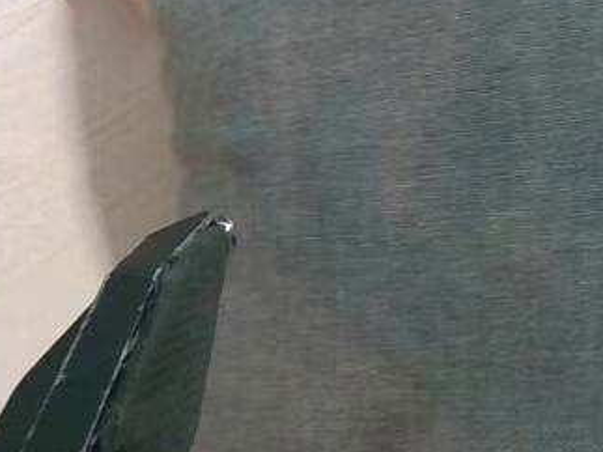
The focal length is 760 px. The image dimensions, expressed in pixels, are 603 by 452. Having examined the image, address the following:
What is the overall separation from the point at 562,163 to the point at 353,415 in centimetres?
8.8

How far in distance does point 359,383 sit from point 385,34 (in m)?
0.092

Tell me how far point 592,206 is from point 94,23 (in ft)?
1.023

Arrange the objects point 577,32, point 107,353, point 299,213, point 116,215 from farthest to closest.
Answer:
point 116,215 > point 299,213 > point 577,32 > point 107,353

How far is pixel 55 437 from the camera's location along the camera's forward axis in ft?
0.239

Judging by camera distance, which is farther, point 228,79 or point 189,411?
point 228,79

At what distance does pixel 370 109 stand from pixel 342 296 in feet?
0.164

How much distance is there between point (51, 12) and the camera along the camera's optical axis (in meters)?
0.417

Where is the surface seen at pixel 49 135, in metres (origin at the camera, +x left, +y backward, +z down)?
(0.117, -0.373, -0.043)

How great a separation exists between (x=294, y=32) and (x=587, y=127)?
0.085 m

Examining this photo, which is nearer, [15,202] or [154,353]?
[154,353]

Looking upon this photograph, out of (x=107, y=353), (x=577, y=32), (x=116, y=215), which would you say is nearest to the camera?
(x=107, y=353)

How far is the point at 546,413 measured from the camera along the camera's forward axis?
0.183 metres

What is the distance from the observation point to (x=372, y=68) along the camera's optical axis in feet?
0.637

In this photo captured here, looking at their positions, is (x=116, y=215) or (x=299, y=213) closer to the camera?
(x=299, y=213)

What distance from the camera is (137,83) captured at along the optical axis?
0.383 metres

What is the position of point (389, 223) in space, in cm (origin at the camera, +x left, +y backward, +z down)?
(-2.3, -19.4, -0.1)

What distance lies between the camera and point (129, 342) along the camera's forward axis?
0.265ft

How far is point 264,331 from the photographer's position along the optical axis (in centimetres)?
22.7

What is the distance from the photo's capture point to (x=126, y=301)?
0.086 m

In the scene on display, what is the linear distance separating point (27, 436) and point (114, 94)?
32.4cm

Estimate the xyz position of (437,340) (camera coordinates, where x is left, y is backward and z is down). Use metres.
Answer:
(-0.034, -0.192, 0.029)

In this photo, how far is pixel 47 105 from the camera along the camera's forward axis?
0.383 metres
